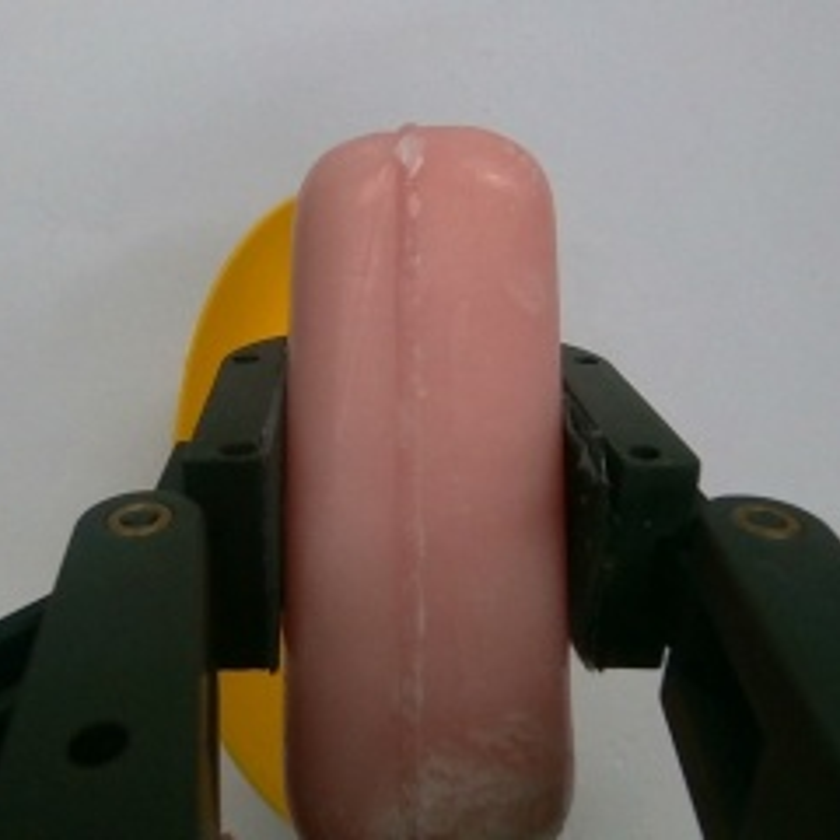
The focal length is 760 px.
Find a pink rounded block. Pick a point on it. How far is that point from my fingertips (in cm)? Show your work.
Where the fingertips would meet: at (394, 387), depth ≈ 10.8 cm
Pink rounded block: at (425, 596), depth ≈ 7.0 cm
Ahead = object depth − fingertip depth = 7.0 − 10.8 = -3.8 cm
Right of the fingertips ≈ 0.1 cm
Down from the fingertips ≈ 2.1 cm
Total distance = √(ahead² + right² + down²) = √((-3.8)² + 0.1² + 2.1²) = 4.3 cm
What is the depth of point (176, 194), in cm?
22.0
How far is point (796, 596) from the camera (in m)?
0.063
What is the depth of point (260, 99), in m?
0.229
